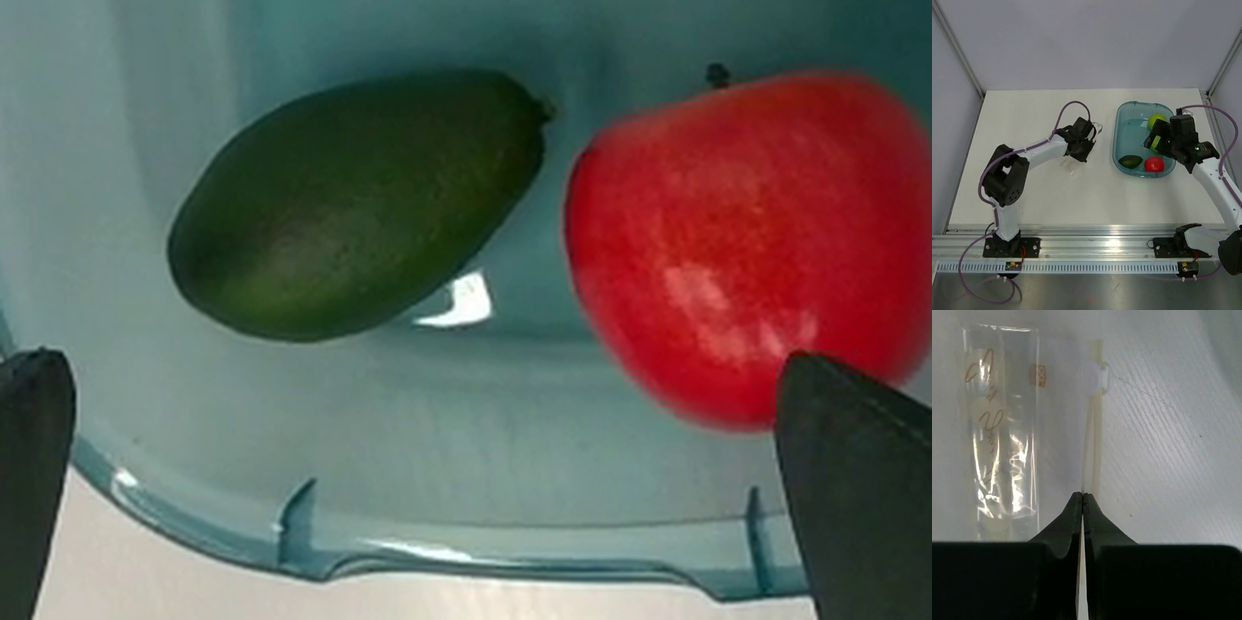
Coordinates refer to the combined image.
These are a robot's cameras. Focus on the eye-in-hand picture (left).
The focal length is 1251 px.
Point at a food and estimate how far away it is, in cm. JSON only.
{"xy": [351, 205], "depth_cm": 28.6}
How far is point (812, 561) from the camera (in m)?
0.137
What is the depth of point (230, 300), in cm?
29.9
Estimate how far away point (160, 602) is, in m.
0.384
